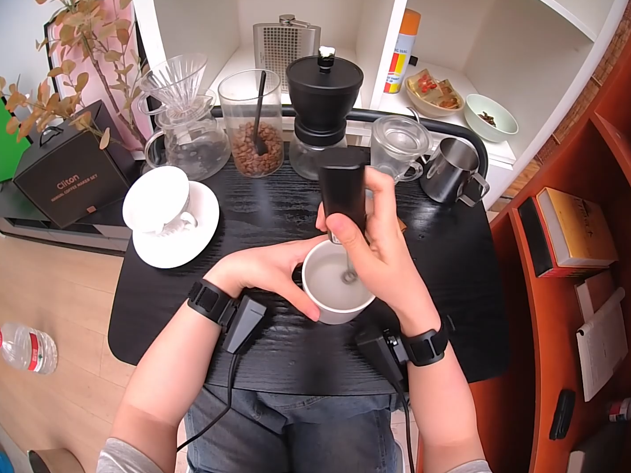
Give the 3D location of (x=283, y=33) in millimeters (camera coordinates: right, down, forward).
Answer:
(-62, -355, 379)

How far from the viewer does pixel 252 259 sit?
0.283 meters

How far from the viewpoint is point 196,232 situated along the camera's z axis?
1.167 feet

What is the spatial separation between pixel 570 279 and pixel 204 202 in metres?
0.782

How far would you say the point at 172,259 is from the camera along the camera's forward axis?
0.338 meters

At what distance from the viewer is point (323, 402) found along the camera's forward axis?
390 mm

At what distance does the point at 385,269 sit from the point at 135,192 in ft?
1.067

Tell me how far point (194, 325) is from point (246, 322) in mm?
57

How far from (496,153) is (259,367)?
590 mm

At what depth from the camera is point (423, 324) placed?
9.08 inches

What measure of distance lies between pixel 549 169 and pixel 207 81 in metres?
0.757

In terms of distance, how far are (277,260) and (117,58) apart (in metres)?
0.678

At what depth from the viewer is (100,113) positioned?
0.560 m

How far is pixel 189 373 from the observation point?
0.244m

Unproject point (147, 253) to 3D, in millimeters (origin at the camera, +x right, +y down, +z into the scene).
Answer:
(-241, 25, 336)

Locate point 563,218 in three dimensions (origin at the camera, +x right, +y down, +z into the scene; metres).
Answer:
(0.506, -0.038, 0.384)

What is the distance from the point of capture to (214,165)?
431mm

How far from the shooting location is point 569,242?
35.8cm
